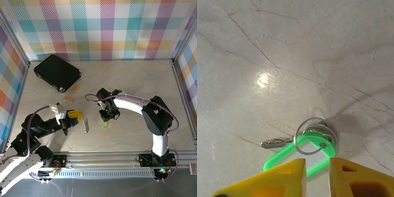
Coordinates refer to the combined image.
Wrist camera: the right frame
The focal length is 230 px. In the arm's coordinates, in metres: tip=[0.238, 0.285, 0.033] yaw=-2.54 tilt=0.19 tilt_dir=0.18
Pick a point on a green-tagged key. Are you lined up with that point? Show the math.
Green-tagged key: pixel (314, 141)
Spot straight below the gripper: (323, 142)
Gap right in the picture: about -0.005 m
Gap up in the picture: about 0.000 m
Picture right, in the arm's axes = (cos(yaw), sin(yaw)) = (cos(-2.54), sin(-2.54)) = (-0.824, -0.566)
Picture up, in the arm's axes = (-sin(yaw), cos(yaw)) = (0.566, -0.824)
Move = gap right * picture right + gap up * picture up = -0.005 * (-0.824, -0.566) + 0.000 * (0.566, -0.824) = (0.004, 0.003) m
Target = tip + move = (0.238, 0.285) + (0.004, 0.003) = (0.242, 0.288) m
Distance to move = sqrt(0.004^2 + 0.003^2) = 0.005 m
Lined up (within 0.02 m)? 0.005 < 0.02, so yes
